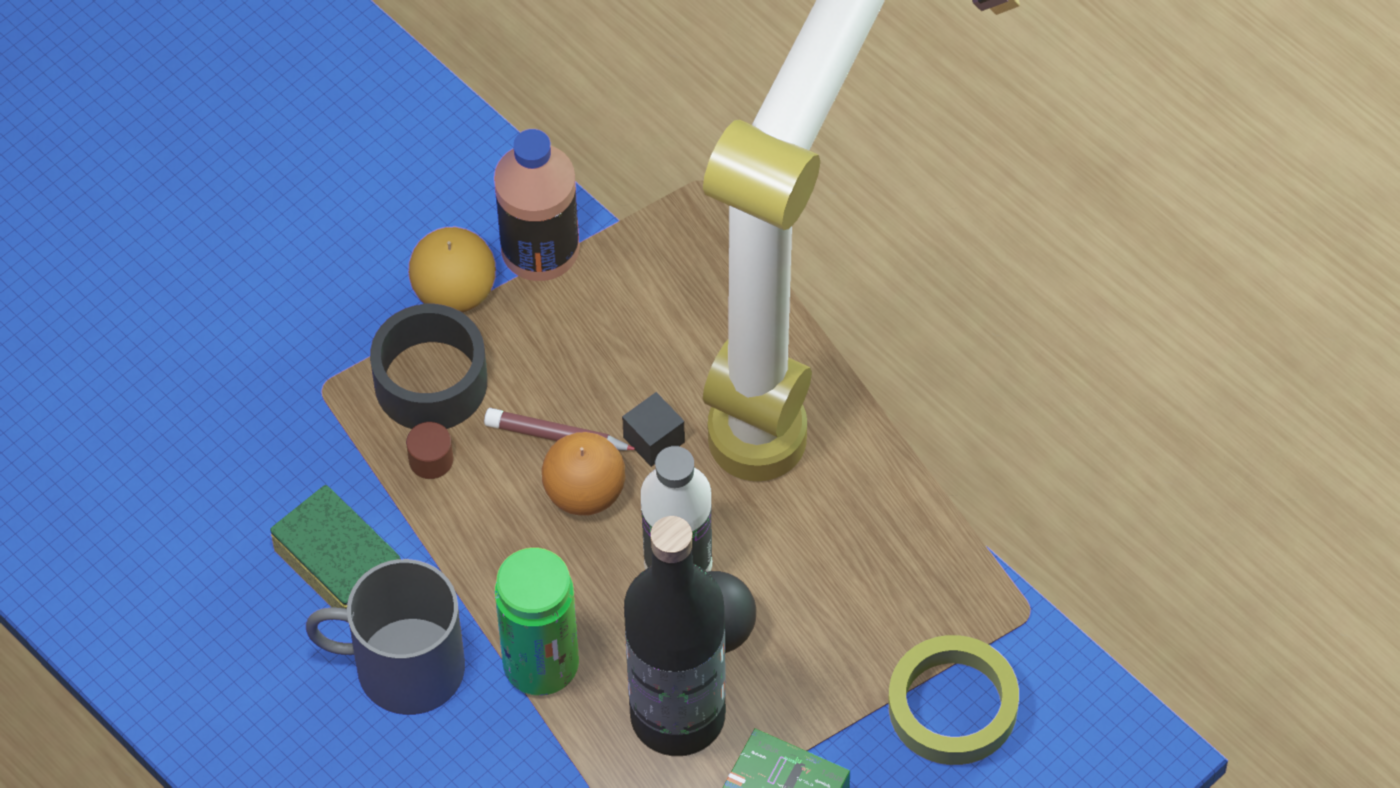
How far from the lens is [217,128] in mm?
3914

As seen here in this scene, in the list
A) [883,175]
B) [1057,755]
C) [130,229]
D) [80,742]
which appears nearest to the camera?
[1057,755]

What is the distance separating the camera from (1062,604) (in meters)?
4.717

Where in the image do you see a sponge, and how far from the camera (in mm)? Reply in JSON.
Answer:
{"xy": [329, 545], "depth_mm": 3671}

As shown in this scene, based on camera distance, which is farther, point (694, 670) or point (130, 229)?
point (130, 229)

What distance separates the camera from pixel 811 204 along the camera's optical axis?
4.961 meters

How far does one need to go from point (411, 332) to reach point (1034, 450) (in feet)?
3.891

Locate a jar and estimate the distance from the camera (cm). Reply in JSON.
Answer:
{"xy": [537, 622], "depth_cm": 352.8}

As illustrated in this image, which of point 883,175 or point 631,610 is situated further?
point 883,175

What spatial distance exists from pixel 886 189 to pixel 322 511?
141.4 cm

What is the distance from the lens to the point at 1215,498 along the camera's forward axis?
4776 mm

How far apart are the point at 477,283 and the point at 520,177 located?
0.105 m

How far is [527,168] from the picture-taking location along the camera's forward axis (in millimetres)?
3719

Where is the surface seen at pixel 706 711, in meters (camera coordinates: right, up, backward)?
(0.005, -0.246, -3.561)

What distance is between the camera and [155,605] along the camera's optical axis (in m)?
3.688

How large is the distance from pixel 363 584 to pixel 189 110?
54.3 cm

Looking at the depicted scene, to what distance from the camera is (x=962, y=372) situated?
4855 mm

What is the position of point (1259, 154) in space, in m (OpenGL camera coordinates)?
(0.607, 0.260, -4.986)

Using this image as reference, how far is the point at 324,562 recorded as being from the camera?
144.22 inches
